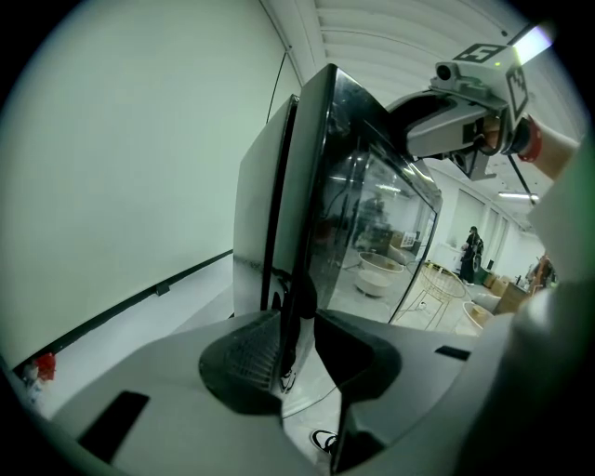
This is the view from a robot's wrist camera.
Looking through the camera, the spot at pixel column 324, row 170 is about 7.2 cm away.
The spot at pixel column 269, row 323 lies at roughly 7.9 cm from the camera.
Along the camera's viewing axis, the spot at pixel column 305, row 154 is 7.6 cm out.
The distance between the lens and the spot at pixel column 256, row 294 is 13.3 cm.
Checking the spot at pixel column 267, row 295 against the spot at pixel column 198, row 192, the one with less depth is the spot at pixel column 267, row 295.
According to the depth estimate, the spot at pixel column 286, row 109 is 9.2 cm from the camera.
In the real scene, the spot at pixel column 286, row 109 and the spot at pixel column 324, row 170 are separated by 7.7 cm, point to point.
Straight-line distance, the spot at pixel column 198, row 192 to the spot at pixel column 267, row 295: 79.1 cm.
